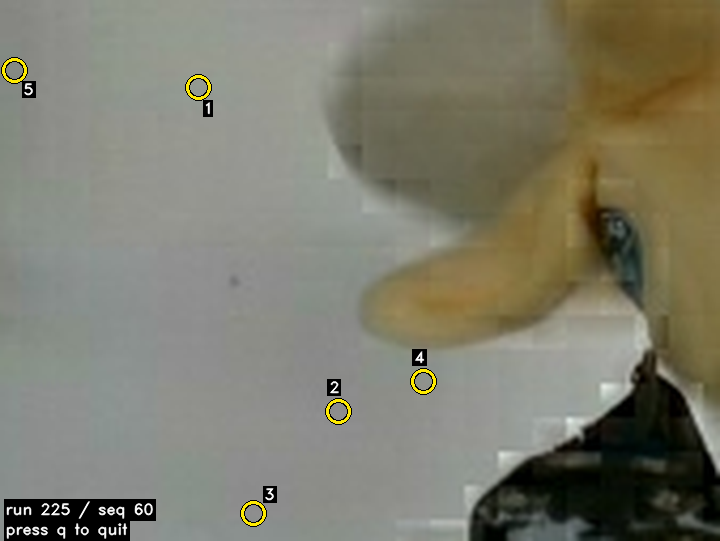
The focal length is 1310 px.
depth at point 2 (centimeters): 31
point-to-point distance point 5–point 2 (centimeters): 11
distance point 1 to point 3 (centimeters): 10
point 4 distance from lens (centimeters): 31
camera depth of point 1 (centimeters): 32
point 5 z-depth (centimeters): 33
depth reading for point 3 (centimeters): 32
